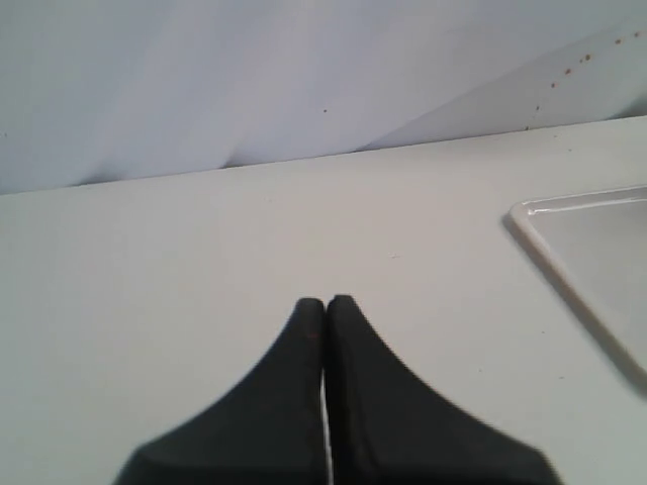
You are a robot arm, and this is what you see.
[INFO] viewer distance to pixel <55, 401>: 34cm.
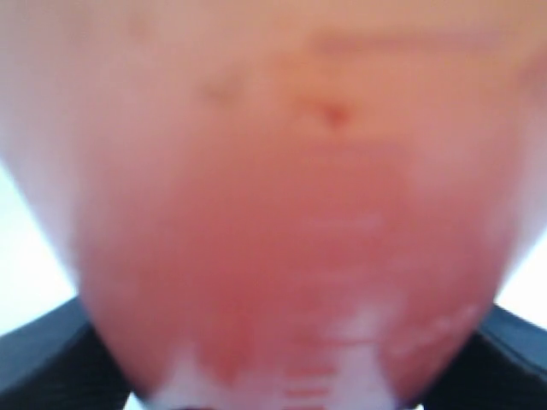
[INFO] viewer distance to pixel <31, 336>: 7cm.
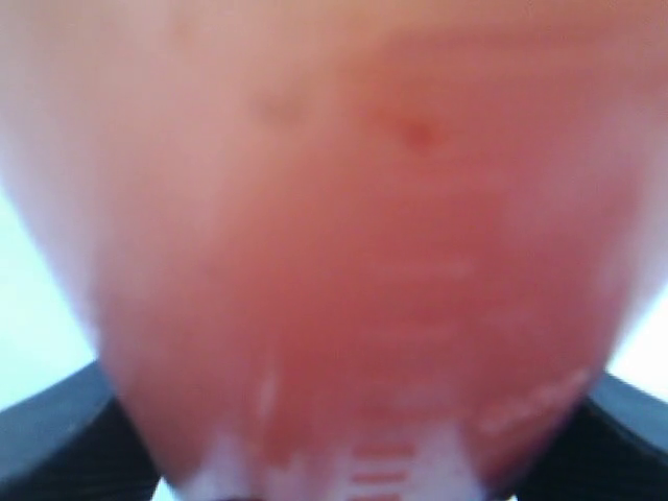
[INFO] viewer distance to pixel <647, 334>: 25cm.
